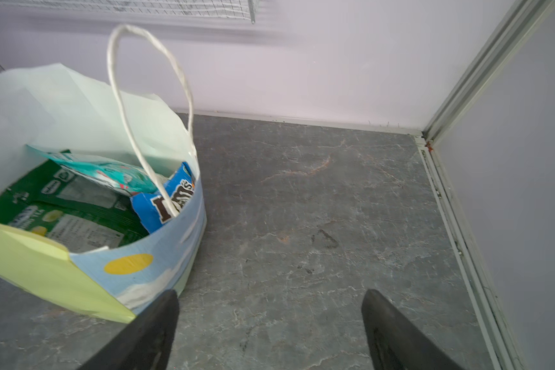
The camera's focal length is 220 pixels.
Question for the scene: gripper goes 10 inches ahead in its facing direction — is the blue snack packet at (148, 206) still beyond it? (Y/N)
N
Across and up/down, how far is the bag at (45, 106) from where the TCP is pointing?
10.0 inches left, then 1.9 inches up
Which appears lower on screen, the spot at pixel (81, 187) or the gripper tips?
the gripper tips
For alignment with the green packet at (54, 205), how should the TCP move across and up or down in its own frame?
9.7 inches left, then 1.8 inches down
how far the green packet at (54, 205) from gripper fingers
about 11.4 inches
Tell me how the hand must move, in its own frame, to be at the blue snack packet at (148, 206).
5.0 inches left, then 1.4 inches down, then 5.0 inches forward
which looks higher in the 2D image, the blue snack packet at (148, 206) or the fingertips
the blue snack packet at (148, 206)
